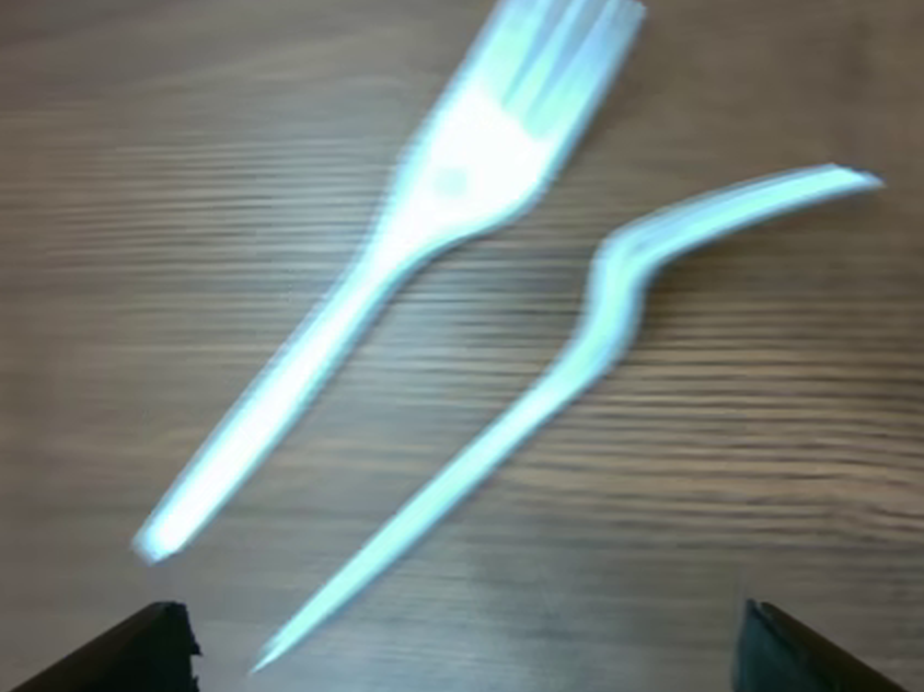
> Distance of the white fork near <513, 112> from the gripper fingertips?
[a] 7.3 centimeters [b] 11.0 centimeters
[b] 11.0 centimeters
